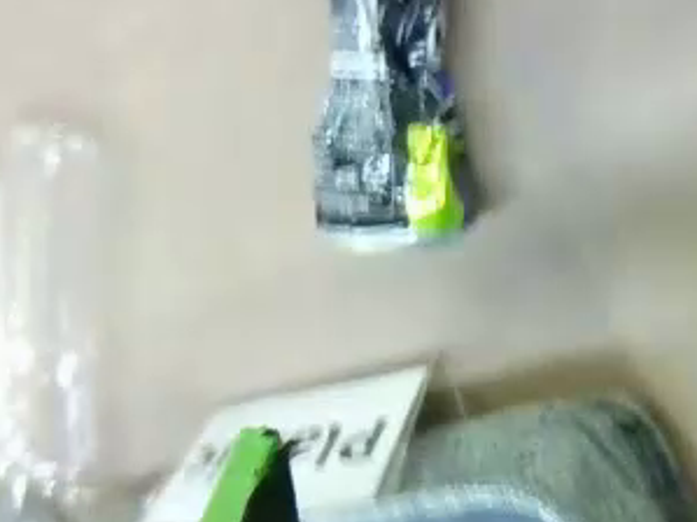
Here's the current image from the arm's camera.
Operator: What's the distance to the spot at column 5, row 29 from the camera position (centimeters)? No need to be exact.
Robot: It's about 39 cm away.
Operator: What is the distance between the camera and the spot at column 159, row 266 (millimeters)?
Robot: Depth: 379 mm.
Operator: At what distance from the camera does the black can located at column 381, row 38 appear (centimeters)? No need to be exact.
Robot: It's 26 cm away.
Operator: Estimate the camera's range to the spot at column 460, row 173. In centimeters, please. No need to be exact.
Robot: It's roughly 28 cm from the lens.
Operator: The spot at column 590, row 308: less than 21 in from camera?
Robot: yes
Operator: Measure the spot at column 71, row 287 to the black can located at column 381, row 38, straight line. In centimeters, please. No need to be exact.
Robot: 23 cm
